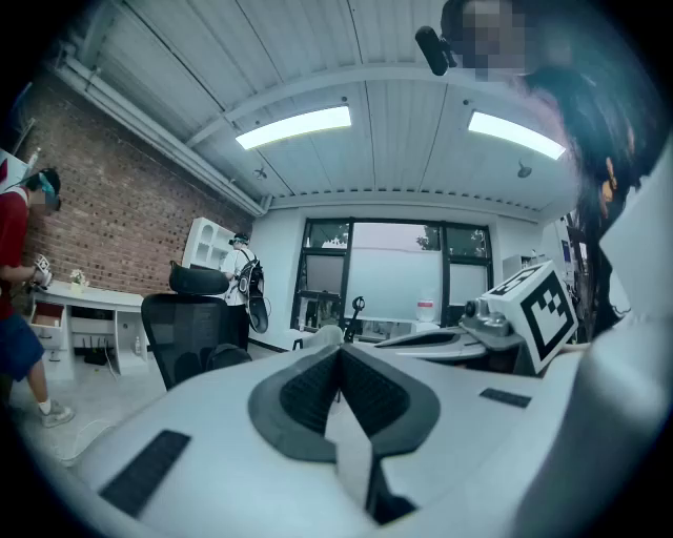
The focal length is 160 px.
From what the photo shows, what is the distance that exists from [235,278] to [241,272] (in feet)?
0.367

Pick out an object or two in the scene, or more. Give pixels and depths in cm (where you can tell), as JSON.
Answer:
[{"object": "black mesh office chair", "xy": [180, 328]}, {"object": "black fabric backpack", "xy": [227, 357], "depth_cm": 62.6}]

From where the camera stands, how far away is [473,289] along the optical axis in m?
2.165

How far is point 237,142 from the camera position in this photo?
60.91 inches

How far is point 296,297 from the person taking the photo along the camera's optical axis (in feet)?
9.206

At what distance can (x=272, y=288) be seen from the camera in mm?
2676

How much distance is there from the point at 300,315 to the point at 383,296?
151.5 cm

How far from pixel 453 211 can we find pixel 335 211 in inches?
79.61

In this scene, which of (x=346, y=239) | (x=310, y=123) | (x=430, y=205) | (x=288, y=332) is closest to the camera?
(x=310, y=123)

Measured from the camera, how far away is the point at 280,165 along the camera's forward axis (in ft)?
6.656

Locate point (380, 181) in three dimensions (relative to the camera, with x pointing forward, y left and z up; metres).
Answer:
(2.176, -0.656, 1.298)

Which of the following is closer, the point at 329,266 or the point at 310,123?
the point at 310,123

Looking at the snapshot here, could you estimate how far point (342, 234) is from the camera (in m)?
2.897

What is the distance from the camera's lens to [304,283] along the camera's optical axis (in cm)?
289.9

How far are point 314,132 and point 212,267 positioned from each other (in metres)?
2.246

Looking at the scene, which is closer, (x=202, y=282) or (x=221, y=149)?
(x=202, y=282)

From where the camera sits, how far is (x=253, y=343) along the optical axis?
256.3 centimetres

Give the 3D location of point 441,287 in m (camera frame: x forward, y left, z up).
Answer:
(2.337, -1.728, -0.337)
